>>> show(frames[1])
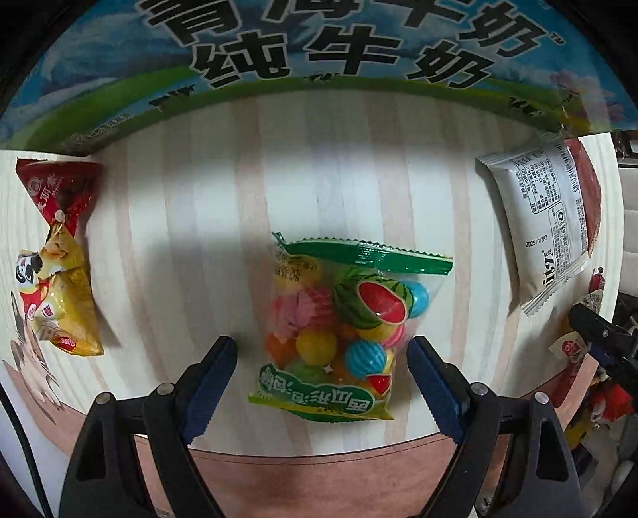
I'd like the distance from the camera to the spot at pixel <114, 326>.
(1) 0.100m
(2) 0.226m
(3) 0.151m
1
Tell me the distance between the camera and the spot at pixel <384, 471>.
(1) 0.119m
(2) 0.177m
1
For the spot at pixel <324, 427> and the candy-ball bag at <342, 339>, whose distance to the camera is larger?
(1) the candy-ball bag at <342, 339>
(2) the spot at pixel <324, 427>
2
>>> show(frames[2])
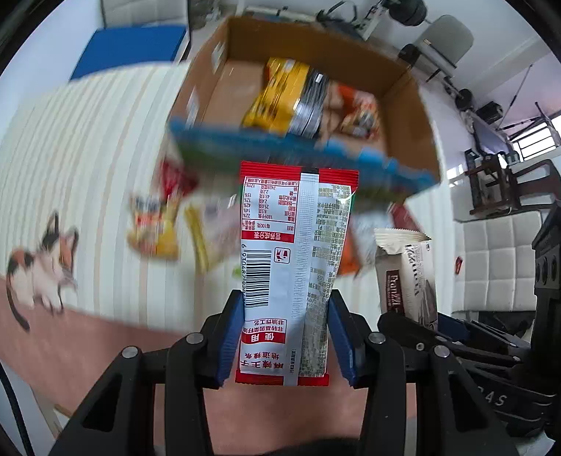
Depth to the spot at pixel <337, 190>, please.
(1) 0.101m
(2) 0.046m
1
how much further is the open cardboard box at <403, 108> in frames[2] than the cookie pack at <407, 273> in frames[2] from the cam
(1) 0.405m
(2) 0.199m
2
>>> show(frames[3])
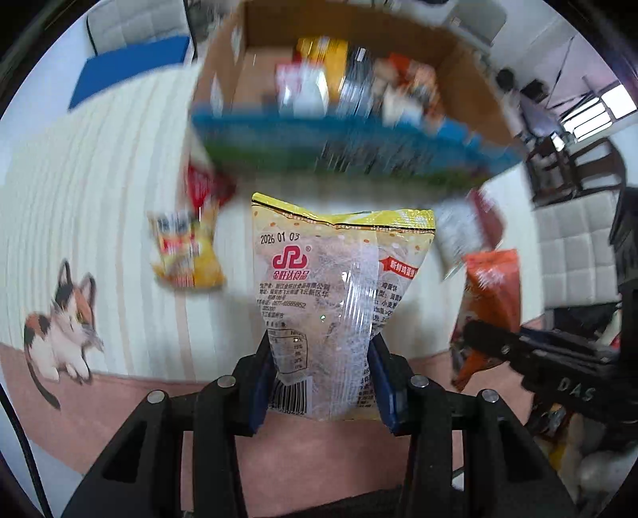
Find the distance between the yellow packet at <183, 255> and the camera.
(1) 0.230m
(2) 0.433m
1
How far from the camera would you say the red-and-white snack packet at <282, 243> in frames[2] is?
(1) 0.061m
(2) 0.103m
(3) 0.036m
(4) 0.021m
2
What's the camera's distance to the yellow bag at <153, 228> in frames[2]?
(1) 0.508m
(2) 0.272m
2
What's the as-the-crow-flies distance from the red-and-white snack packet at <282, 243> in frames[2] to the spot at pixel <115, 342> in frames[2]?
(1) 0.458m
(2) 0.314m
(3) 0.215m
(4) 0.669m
2
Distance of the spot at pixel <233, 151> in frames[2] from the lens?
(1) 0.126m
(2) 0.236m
2
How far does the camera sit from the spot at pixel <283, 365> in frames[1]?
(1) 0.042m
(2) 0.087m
2
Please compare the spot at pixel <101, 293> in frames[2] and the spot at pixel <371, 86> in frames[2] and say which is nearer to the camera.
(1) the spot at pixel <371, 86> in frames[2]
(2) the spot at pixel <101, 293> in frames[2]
2
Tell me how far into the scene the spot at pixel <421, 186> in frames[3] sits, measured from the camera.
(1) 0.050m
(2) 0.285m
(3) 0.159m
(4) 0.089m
2
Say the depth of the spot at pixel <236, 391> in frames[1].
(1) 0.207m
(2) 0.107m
2
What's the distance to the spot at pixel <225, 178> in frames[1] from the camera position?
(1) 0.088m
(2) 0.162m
1
